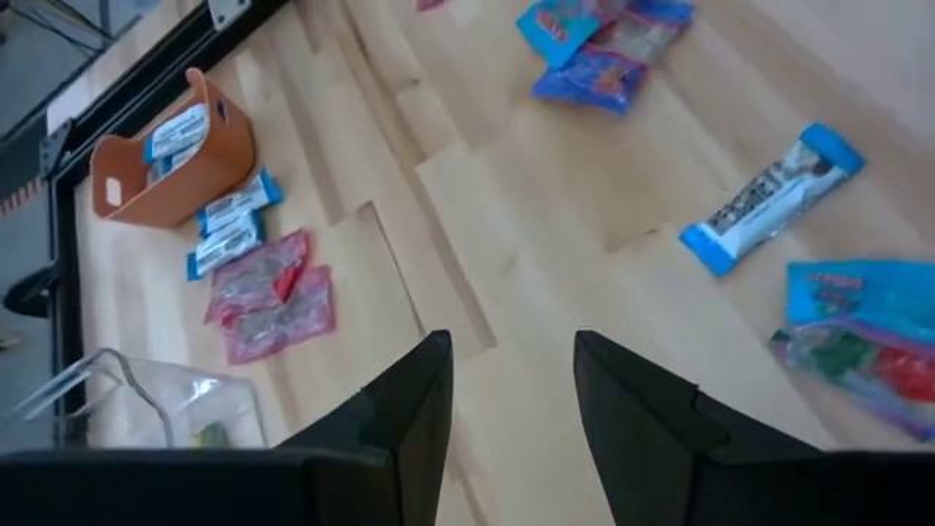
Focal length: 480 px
### If the arm jogs its gripper a bit to the right in the camera image, does that move it toward or away from the blue packet seen at (871, 292)? Format: JSON
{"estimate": "toward"}

### If the camera moved only as far as the red candy packet seen at (260, 330) is away, would it still fall short of the blue packet seen at (871, 292)? Format: JSON
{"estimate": "no"}

### If a robot asked for the rightmost of the red candy packet seen at (260, 330) and the blue packet seen at (871, 292) picked the red candy packet seen at (260, 330), did it make a mistake? Format: JSON
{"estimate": "yes"}

### From the camera's view, which way would the red candy packet seen at (260, 330) have to be slid to move it away from the gripper, right or left? Format: JSON
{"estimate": "left"}

### Is it true that the blue packet seen at (871, 292) is closer to the camera than the red candy packet seen at (260, 330)? Format: JSON
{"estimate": "yes"}

